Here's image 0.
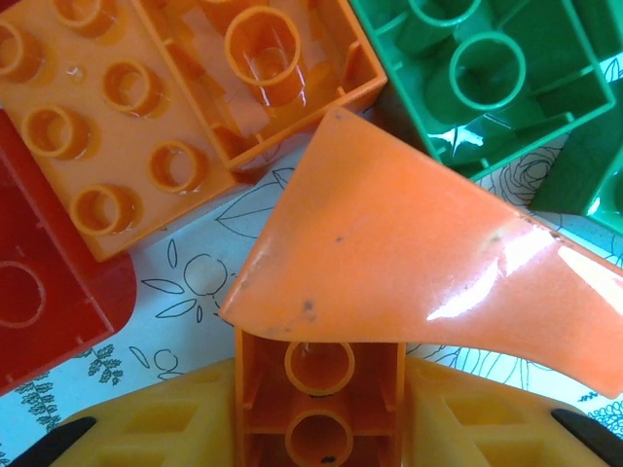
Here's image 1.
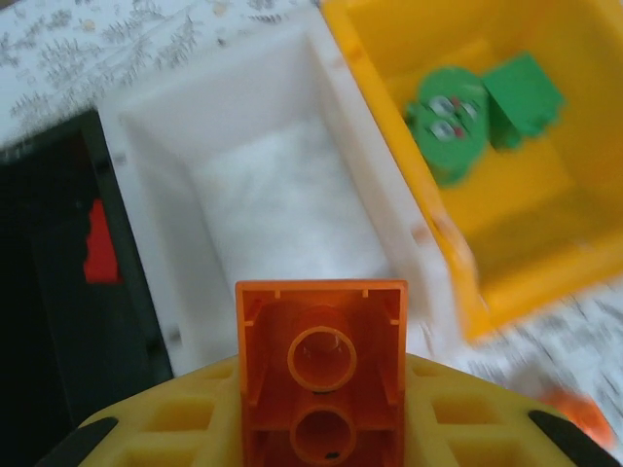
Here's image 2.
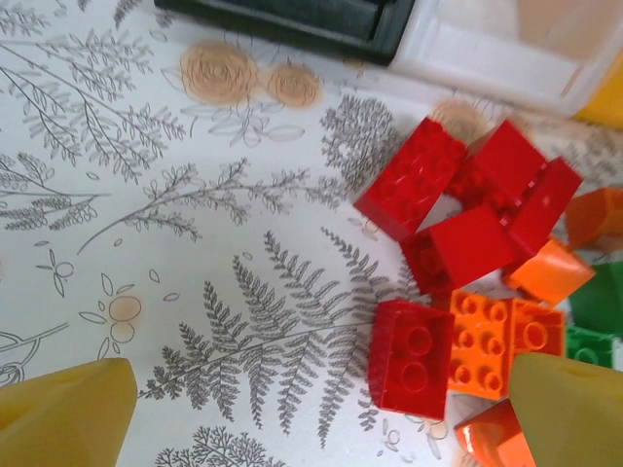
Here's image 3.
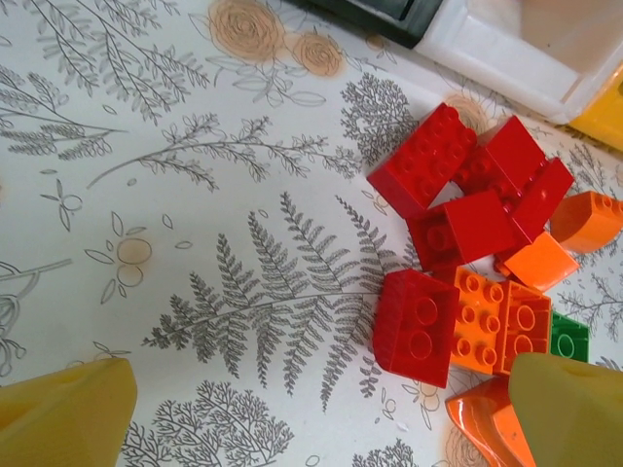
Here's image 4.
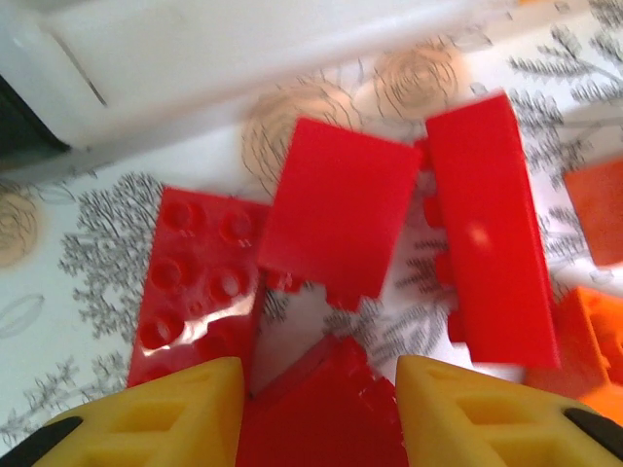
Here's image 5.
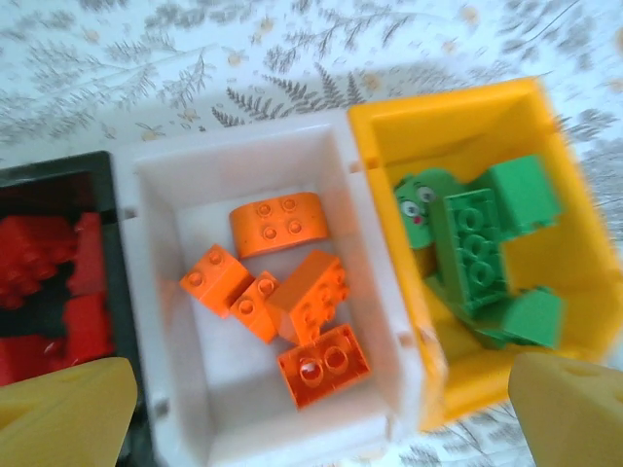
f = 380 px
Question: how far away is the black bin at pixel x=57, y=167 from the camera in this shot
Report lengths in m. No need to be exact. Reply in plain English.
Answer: Roughly 0.18 m.

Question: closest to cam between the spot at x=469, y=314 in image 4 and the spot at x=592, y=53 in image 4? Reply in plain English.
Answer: The nearer one is the spot at x=469, y=314 in image 4.

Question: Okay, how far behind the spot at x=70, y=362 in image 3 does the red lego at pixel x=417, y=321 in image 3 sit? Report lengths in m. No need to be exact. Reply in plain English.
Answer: 0.04 m.

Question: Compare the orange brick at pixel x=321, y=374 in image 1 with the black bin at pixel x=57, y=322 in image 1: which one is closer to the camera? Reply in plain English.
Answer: The closer one is the orange brick.

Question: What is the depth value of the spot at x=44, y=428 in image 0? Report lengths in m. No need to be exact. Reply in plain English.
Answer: Somewhere near 0.10 m.

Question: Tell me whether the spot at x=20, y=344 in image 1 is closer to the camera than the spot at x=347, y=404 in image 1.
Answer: No.

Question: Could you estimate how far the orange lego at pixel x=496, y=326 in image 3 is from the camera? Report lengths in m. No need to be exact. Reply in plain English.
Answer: I'd say 0.19 m.

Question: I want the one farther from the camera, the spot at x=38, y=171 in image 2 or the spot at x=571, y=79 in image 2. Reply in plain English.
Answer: My answer is the spot at x=571, y=79 in image 2.

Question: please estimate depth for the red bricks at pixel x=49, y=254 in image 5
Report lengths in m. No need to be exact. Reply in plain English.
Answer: Maybe 0.20 m.

